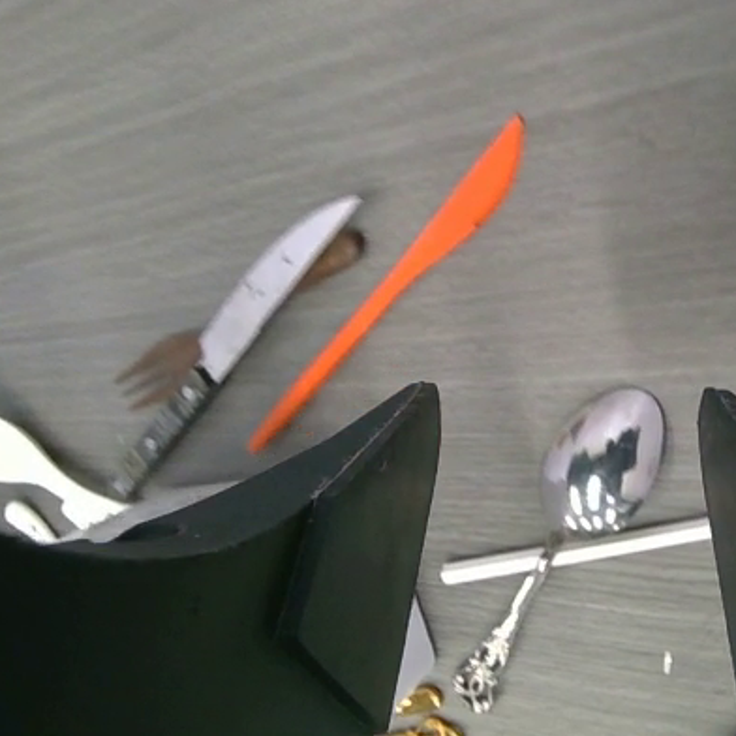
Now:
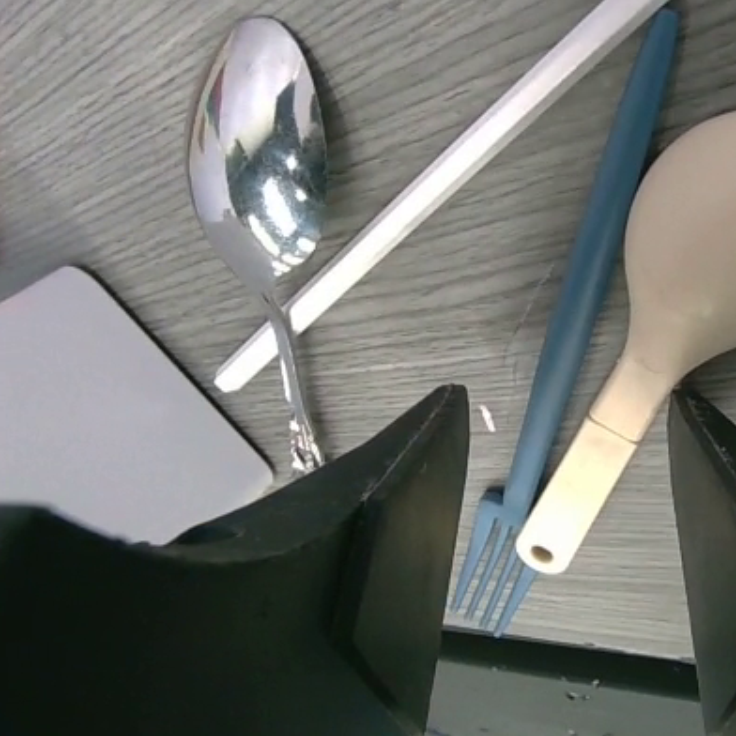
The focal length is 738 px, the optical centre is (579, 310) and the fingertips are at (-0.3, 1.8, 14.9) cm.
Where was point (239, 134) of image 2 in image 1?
[589, 445]
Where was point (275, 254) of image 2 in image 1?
[576, 514]
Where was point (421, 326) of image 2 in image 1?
[649, 587]
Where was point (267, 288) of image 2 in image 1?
[559, 535]
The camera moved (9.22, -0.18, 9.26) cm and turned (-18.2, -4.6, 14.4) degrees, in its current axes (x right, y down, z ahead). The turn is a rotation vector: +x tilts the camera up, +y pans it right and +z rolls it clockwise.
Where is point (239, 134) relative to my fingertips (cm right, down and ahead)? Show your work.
Match in image 1: (589, 445)
Lens distortion: small
Without the rotation = (589, 445) rotated by (18.2, 4.6, -14.4) degrees = (652, 197)
Parallax in x = 652 - 239 = 413 px
Pixels from centre = 652 - 579 = 73 px
Depth = (focal length * move right - pixels from centre * move ahead) / parallax = (738 * 9.22 - 73 * 9.26) / 413 = (6804.36 - 675.98) / 413 = 6128.38 / 413 = 14.8 cm
Right of the camera = (x - centre x) * depth / focal length = (239 - 579) * 14.8 / 738 = -6.8 cm
Down from the camera = (y - centre y) * depth / focal length = (134 - 310) * 14.8 / 738 = -3.5 cm
From the fingertips = (right, down, depth) - fingertips = (-6.8, -3.5, 14.8) - (-0.3, 1.8, 14.9) = (-6.5, -5.3, -0.1) cm
Is that point where the fingertips would close? no
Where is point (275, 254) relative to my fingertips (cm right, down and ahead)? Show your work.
Match in image 1: (576, 514)
Lens distortion: small
Without the rotation = (576, 514) rotated by (18.2, 4.6, -14.4) degrees = (655, 264)
Parallax in x = 655 - 275 = 380 px
Pixels from centre = 655 - 579 = 76 px
Depth = (focal length * move right - pixels from centre * move ahead) / parallax = (738 * 9.22 - 76 * 9.26) / 380 = (6804.36 - 703.76) / 380 = 6100.6 / 380 = 16.1 cm
Right of the camera = (x - centre x) * depth / focal length = (275 - 579) * 16.1 / 738 = -6.6 cm
Down from the camera = (y - centre y) * depth / focal length = (254 - 310) * 16.1 / 738 = -1.2 cm
From the fingertips = (right, down, depth) - fingertips = (-6.6, -1.2, 16.1) - (-0.3, 1.8, 14.9) = (-6.3, -3.0, 1.2) cm
Is that point where the fingertips would close? no
